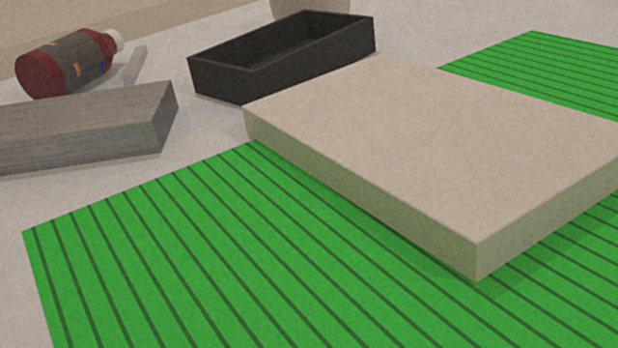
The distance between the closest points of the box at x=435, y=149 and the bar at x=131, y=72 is 0.227 meters.
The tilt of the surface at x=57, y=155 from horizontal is 90 degrees.
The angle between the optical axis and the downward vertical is 60 degrees.
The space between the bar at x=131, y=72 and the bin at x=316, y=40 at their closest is 0.098 meters.
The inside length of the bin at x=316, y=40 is 0.163 meters.
